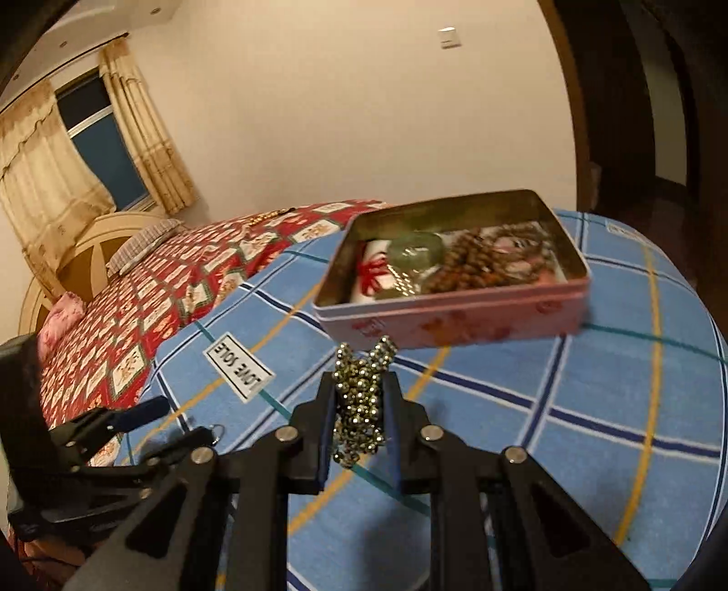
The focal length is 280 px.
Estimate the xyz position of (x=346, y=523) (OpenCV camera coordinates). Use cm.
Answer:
(-0.5, 11.3, 11.6)

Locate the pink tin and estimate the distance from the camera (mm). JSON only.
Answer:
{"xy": [455, 318], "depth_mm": 168}

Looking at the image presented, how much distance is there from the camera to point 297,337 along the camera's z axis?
251 mm

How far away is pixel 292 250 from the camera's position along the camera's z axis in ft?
1.207

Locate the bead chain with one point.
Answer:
[362,405]

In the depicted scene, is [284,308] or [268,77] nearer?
[284,308]

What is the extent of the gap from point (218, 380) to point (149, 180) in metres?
2.157

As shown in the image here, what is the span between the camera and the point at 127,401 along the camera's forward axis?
277mm

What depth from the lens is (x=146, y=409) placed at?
6.36 inches

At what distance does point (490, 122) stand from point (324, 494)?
128.2 centimetres

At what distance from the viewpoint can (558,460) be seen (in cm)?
10.0

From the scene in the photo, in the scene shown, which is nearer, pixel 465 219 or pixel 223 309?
pixel 465 219

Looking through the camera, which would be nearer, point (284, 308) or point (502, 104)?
point (284, 308)

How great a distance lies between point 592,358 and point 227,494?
20.3 cm

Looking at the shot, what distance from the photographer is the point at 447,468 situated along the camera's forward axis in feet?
0.203

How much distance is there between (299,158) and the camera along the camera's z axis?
1.520 m

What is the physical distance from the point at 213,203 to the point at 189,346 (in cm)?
228.7

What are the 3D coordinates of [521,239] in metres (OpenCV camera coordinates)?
(0.162, -0.069, 0.232)

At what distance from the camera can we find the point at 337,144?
1331mm
